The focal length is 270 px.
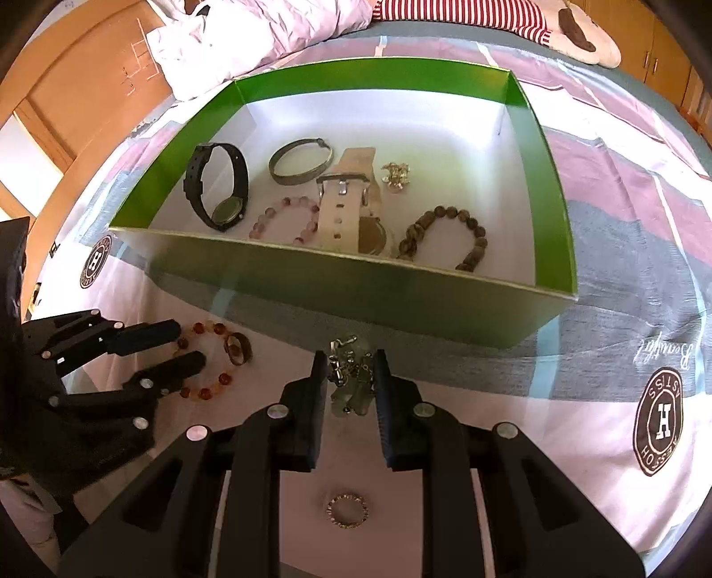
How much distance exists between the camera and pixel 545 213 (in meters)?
0.099

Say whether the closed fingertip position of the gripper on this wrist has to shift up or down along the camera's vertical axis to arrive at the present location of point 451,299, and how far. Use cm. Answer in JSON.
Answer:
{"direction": "up", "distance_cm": 3.3}

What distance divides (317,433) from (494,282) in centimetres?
7.1

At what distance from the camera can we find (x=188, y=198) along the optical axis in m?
0.169

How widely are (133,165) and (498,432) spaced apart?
56.7cm

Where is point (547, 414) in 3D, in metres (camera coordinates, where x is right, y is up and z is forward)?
(0.106, -0.068, 0.108)

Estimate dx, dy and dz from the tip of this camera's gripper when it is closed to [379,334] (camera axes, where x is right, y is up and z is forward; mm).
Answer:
(14, 12, 17)

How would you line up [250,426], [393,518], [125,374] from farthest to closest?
[125,374] > [393,518] > [250,426]

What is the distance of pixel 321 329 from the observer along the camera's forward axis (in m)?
0.154

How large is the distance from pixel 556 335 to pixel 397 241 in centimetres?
11.5

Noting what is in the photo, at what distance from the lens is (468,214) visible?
16.3cm

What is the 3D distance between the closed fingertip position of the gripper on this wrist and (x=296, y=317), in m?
0.049

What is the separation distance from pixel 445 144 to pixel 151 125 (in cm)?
64.9

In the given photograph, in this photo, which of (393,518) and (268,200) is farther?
(268,200)

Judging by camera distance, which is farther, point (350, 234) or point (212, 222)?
point (212, 222)

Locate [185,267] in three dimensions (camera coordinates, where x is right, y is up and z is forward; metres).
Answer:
(-0.111, 0.015, 0.159)

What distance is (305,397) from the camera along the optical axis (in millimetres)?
88

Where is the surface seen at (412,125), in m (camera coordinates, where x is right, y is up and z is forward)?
(0.057, 0.152, 0.217)

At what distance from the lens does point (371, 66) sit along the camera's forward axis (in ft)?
0.577

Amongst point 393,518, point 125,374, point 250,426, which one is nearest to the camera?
point 250,426

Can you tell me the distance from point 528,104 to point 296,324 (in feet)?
0.655

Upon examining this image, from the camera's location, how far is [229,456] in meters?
0.064

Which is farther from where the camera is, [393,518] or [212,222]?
[212,222]

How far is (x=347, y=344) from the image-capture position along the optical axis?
136 mm

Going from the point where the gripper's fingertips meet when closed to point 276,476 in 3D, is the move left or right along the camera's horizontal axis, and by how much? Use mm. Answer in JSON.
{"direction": "left", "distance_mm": 21}

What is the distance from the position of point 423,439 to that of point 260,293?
0.124m

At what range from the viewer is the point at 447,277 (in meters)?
0.080
